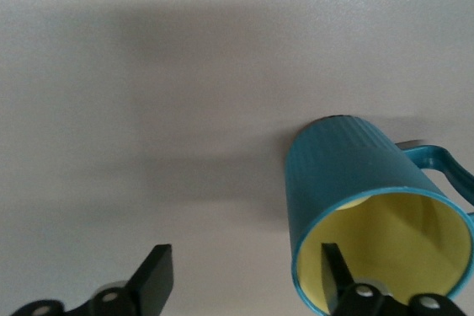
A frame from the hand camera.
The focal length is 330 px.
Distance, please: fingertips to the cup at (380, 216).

Distance is 9.1 cm.

